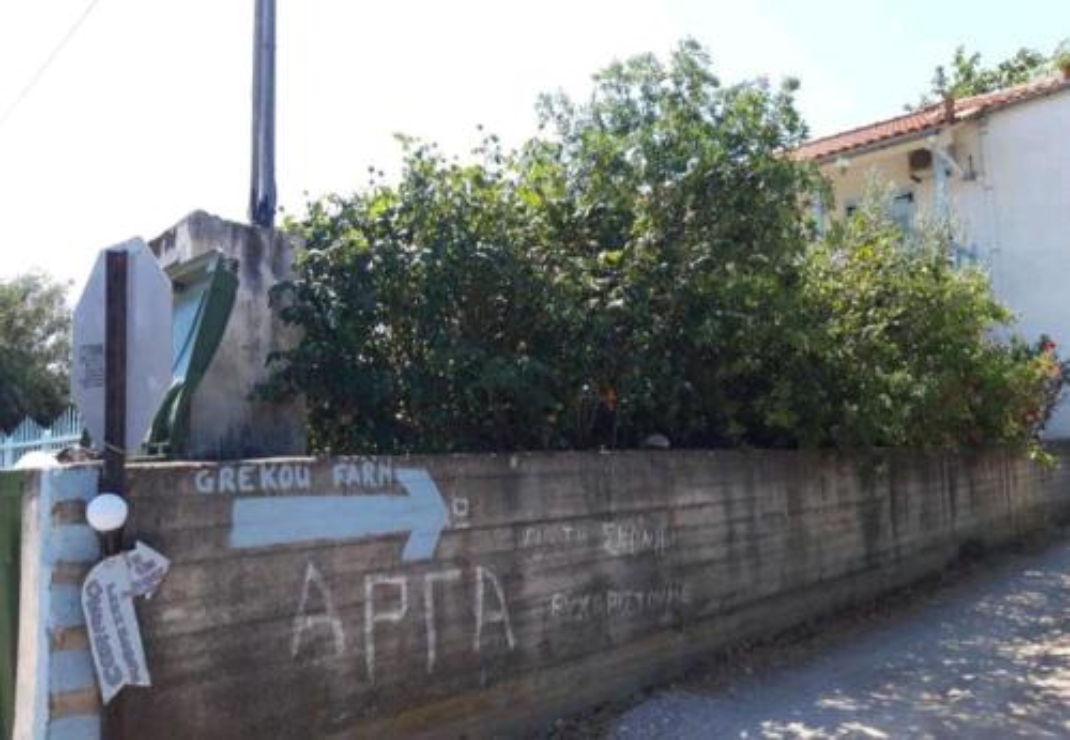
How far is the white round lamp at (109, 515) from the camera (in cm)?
375.4
